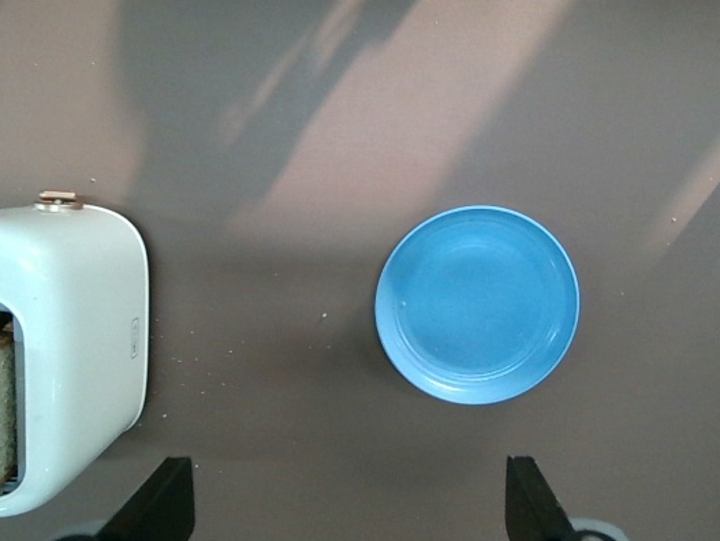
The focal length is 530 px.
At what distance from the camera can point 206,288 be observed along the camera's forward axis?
0.54 m

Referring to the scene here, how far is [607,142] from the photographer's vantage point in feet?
1.65

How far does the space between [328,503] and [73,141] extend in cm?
45.0

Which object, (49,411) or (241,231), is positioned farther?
(241,231)

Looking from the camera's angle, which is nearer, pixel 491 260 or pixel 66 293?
pixel 66 293

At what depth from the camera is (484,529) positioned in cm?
57.9

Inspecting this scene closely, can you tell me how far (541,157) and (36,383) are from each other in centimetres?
46.5

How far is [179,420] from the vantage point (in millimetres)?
563

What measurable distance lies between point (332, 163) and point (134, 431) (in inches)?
13.69

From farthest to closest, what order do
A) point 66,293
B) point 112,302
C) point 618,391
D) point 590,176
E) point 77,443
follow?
point 618,391
point 590,176
point 112,302
point 77,443
point 66,293

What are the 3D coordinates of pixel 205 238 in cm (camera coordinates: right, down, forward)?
(-15.2, -3.2, 52.9)

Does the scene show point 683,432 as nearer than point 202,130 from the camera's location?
No

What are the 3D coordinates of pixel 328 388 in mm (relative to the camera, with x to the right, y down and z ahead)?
(-32, 123, 554)

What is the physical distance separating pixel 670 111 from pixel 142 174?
515mm

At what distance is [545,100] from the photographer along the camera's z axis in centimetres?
49.8

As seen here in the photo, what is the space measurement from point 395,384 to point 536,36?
369 mm

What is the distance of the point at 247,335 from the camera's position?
1.790ft

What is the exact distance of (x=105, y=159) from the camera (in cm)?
51.7

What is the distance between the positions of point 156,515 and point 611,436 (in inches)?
21.57

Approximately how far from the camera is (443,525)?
1.900 ft

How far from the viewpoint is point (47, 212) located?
455 millimetres

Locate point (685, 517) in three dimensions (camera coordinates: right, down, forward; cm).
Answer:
(36.3, 27.6, 57.2)

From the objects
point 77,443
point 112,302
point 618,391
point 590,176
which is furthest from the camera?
point 618,391
